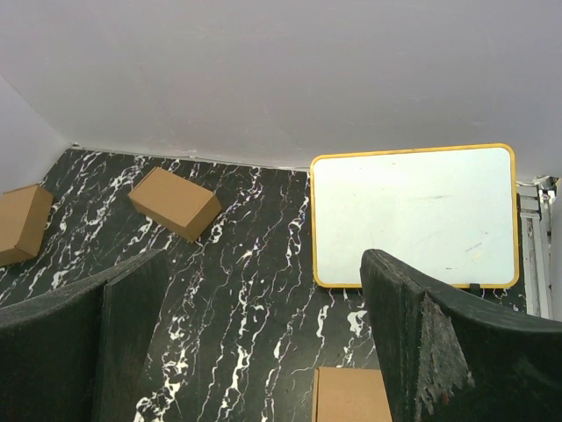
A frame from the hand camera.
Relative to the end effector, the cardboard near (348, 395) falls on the right.
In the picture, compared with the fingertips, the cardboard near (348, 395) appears lower.
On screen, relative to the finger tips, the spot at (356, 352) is lower.
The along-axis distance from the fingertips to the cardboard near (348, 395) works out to 22 mm.
